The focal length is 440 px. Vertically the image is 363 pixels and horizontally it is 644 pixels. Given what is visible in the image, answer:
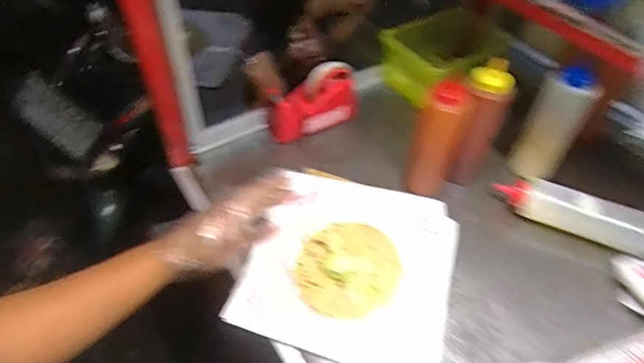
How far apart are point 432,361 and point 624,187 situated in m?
0.49

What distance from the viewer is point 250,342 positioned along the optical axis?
103.3cm

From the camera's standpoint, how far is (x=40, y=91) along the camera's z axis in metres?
1.18

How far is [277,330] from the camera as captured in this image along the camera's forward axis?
1.740 ft

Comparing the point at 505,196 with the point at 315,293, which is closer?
the point at 315,293

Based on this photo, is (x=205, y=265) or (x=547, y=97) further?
(x=547, y=97)

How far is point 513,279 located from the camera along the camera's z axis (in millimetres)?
592

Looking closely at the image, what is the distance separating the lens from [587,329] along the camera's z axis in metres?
0.54

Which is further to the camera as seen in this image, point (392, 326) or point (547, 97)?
point (547, 97)

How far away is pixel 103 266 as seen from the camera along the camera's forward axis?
18.64 inches

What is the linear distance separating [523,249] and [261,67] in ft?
3.01

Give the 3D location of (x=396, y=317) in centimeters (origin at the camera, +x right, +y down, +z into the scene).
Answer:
(9.3, 17.0, 54.6)

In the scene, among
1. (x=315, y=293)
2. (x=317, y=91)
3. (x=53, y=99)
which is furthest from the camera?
(x=53, y=99)

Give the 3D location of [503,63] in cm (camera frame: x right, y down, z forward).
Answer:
(24.2, -15.8, 58.4)

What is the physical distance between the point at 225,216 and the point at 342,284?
18.1cm

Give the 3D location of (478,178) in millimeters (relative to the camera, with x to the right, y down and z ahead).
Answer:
(257, -4, 718)

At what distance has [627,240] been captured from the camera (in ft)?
1.92

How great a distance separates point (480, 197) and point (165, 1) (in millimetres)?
536

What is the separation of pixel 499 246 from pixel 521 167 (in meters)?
0.15

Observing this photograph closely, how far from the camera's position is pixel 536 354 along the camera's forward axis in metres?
0.52

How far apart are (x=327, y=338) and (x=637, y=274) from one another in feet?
1.38

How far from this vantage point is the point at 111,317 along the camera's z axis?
457mm

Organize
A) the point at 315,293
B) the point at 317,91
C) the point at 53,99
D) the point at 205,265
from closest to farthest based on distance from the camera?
1. the point at 205,265
2. the point at 315,293
3. the point at 317,91
4. the point at 53,99
